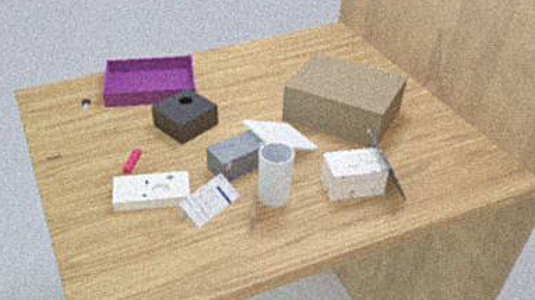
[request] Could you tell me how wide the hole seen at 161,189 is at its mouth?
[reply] around 0.035 meters
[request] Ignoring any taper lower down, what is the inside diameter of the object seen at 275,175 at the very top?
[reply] around 0.057 meters
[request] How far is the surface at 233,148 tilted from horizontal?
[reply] around 0°
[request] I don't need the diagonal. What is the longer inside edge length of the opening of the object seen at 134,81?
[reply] around 0.201 meters
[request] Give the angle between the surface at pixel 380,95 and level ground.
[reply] around 0°
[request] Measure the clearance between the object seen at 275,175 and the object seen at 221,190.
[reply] around 0.037 meters
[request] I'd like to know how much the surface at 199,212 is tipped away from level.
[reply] around 32°
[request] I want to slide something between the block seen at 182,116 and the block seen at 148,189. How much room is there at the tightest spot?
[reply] around 0.110 meters
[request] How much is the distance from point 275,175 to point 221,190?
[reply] around 0.121 meters
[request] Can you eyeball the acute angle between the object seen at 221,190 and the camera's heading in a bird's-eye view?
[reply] around 37°
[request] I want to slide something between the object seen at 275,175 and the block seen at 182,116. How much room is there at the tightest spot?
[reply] around 0.210 meters
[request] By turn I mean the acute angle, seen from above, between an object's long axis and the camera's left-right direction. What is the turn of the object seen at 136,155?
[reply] around 79°
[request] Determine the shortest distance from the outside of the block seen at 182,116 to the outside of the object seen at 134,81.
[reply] around 0.018 meters
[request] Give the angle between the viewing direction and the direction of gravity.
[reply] around 51°
